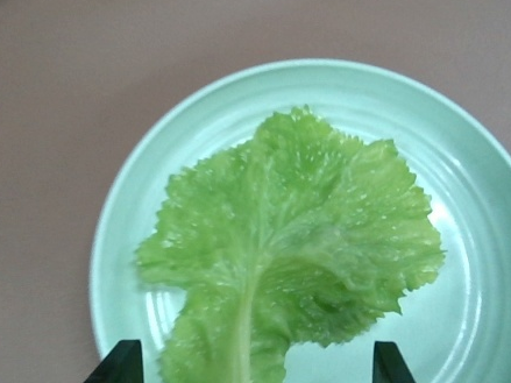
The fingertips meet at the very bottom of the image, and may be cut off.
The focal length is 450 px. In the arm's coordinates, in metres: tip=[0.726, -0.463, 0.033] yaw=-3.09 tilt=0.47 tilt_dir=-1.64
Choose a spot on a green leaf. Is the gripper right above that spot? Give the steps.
Green leaf: pixel (296, 234)
Spot straight below the gripper: (257, 373)
Gap right in the image ≈ 0.017 m
Gap up in the image ≈ 0.056 m
Image right, in the arm's axes = (cos(yaw), sin(yaw)) = (cos(-3.09), sin(-3.09)) = (-0.999, -0.052)
Image up, in the arm's axes = (-sin(yaw), cos(yaw)) = (0.052, -0.999)
Move = gap right * image right + gap up * image up = 0.017 * (-0.999, -0.052) + 0.056 * (0.052, -0.999) = (-0.014, -0.057) m
New position = tip + move = (0.726, -0.463) + (-0.014, -0.057) = (0.712, -0.520) m
Distance to move = sqrt((-0.014)^2 + (-0.057)^2) = 0.059 m
Lined up (within 0.02 m)? 0.059 >= 0.02, so no
